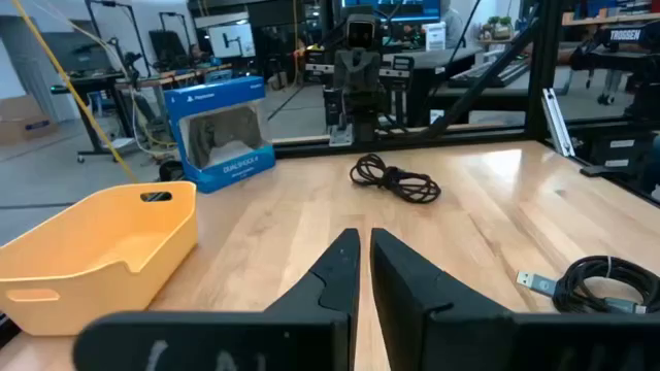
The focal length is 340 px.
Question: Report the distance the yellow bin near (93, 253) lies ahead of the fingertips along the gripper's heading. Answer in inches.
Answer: Around 11 inches forward.

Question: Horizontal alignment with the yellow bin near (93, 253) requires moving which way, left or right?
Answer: Left!

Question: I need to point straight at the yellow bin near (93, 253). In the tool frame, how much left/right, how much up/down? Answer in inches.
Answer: Move 12 inches left and 6 inches down.

